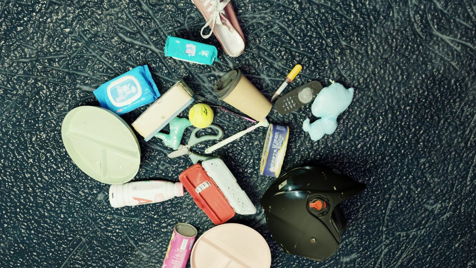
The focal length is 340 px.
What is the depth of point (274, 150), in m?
0.904
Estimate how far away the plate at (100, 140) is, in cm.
88.5
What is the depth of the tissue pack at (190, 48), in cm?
83.3
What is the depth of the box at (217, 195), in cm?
95.2
